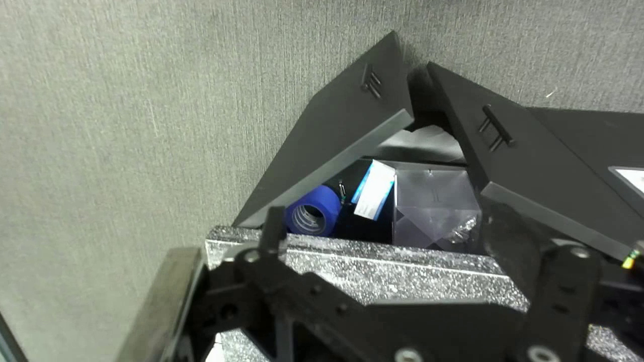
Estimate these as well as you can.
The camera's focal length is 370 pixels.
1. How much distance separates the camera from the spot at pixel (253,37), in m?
about 1.19 metres
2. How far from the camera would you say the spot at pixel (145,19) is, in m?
about 1.22 metres
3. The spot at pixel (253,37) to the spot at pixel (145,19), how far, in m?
about 0.37 metres
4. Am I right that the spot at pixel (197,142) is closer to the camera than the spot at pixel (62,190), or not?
yep
